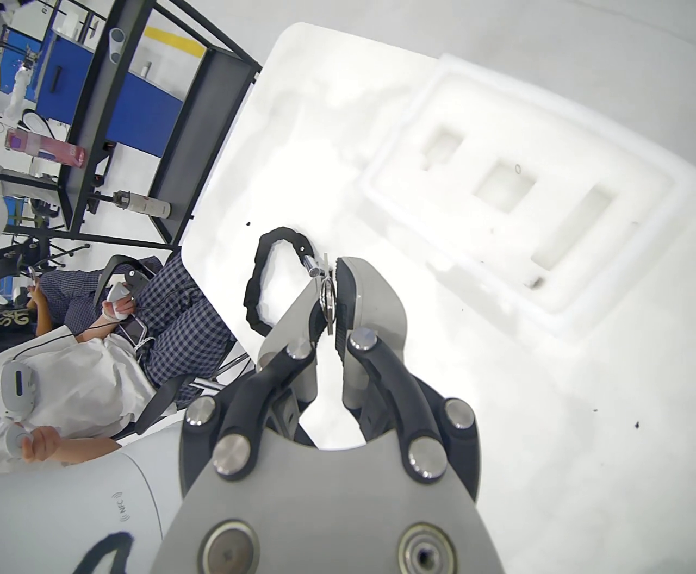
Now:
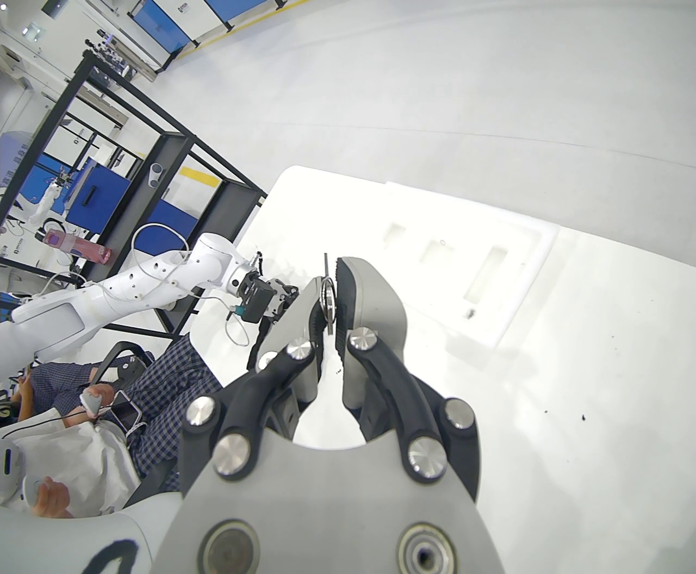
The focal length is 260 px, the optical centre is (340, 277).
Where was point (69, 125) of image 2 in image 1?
out of view
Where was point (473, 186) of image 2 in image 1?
[540, 75]
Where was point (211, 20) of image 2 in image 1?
out of view
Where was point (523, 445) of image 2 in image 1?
[557, 439]
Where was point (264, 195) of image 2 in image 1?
[259, 69]
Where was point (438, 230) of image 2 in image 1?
[513, 147]
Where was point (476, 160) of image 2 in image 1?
[549, 35]
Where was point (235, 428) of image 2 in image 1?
on the gripper
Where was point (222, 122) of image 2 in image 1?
out of view
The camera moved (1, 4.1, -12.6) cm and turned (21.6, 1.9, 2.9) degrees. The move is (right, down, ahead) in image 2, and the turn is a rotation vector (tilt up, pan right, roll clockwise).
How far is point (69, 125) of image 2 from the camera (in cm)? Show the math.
Match in image 1: out of view, so can't triangulate
Estimated depth ≈ 352.0 cm
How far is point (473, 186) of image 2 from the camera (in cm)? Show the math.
Match in image 1: (540, 75)
Lens distortion: too large to triangulate
Estimated depth ≈ 109.7 cm
